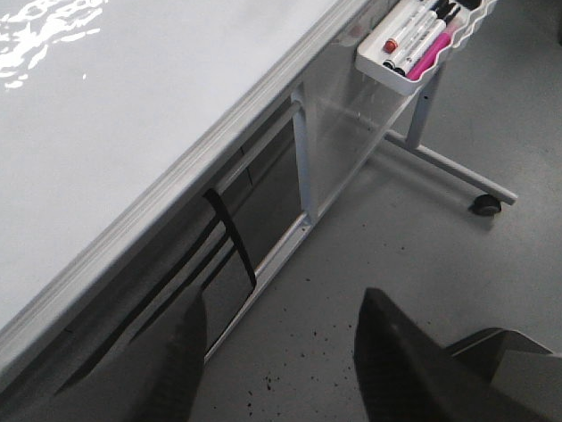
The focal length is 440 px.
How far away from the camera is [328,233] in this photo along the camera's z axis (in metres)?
1.151

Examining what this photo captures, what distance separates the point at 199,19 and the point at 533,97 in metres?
1.310

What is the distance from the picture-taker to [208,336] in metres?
0.592

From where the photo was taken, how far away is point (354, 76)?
1.824 feet

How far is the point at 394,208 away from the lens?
46.09 inches

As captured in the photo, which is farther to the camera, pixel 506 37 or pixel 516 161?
pixel 506 37

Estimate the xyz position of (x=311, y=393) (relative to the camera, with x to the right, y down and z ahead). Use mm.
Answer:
(67, 396, 978)

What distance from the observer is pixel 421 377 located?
0.249 feet

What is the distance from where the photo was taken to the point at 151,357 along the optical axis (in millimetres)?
78

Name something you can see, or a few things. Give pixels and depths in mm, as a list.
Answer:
- tray [384, 70]: 505 mm

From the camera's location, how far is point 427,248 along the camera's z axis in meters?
1.118

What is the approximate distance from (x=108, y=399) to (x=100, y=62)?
0.766 ft

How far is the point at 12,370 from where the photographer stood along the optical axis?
0.256 metres

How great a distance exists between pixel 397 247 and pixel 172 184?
3.005 feet

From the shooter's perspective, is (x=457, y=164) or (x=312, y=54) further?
(x=457, y=164)

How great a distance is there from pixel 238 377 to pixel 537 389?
1.928 feet

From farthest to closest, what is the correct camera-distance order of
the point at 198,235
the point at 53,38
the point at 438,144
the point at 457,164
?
the point at 438,144
the point at 457,164
the point at 198,235
the point at 53,38

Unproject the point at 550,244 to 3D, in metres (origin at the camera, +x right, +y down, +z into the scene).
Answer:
(0.668, 0.081, 1.101)
